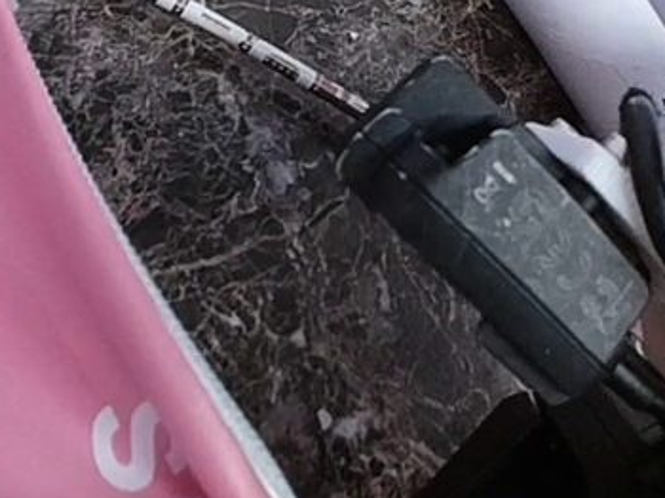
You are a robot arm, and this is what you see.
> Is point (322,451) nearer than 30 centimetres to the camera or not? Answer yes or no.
Yes.
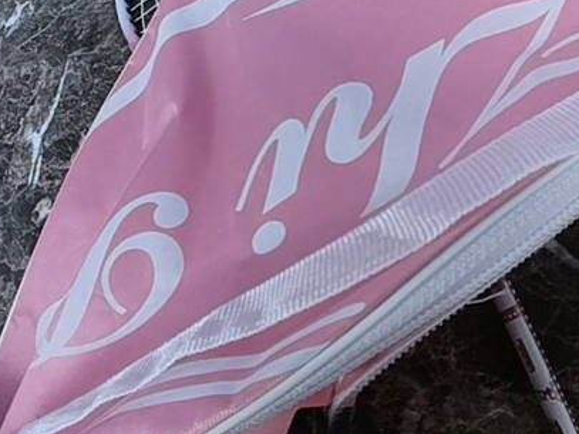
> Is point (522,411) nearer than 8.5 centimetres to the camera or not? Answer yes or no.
No.
